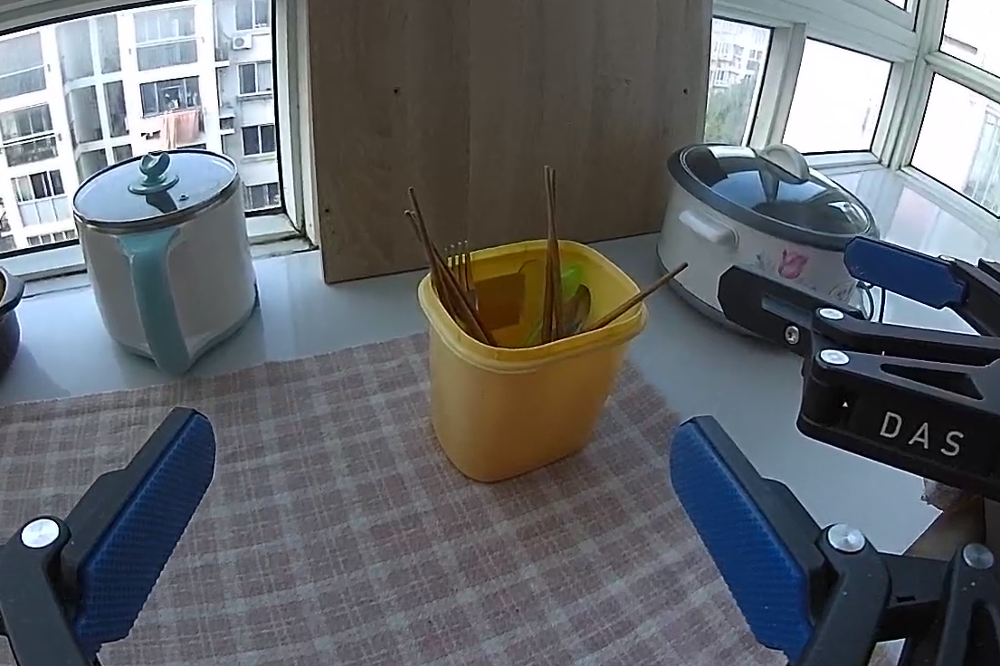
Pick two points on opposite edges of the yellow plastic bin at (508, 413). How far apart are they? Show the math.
Physical size ~ 16.8 cm
Edge pixels: (525, 241), (549, 463)
Size in the image = sqrt((549 - 525)**2 + (463 - 241)**2) = 223 px
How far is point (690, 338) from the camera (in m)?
0.553
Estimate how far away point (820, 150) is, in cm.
115.8
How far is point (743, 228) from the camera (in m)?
0.487
